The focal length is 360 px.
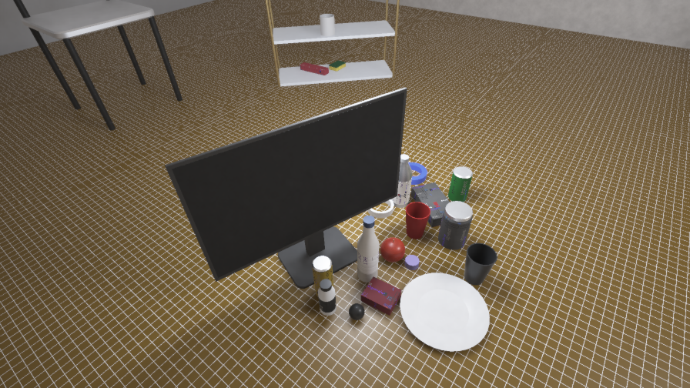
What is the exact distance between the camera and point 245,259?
95.2 centimetres

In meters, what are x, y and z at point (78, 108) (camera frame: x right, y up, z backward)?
(-1.440, 0.461, -1.936)

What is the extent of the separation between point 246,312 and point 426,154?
0.966 m

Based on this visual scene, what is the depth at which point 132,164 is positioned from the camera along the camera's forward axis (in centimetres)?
153.3

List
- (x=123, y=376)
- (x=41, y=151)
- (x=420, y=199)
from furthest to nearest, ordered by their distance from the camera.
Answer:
(x=41, y=151)
(x=420, y=199)
(x=123, y=376)

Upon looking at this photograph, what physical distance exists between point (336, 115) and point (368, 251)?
0.365 m

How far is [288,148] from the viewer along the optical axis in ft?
2.716

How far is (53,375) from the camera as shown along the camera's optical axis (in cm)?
86.9

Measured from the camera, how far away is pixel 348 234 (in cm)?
119.4

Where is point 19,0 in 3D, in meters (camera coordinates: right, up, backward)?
(-1.451, 0.864, -1.595)

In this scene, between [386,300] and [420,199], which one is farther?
[420,199]

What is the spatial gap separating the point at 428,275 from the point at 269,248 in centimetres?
46.3

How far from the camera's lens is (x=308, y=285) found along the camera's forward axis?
103.6cm

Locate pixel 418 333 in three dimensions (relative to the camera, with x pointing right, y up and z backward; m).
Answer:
(0.187, -0.356, -0.912)

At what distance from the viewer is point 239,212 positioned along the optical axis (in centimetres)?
85.3

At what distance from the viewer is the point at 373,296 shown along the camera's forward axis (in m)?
0.979

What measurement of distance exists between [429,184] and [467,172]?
145mm

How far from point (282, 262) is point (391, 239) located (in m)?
0.343

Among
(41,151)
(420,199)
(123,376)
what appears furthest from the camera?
(41,151)

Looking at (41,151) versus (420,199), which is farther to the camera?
(41,151)

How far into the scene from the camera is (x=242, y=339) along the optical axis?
92.5 centimetres

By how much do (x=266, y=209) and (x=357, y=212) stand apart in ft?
1.041

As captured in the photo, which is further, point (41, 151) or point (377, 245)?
point (41, 151)
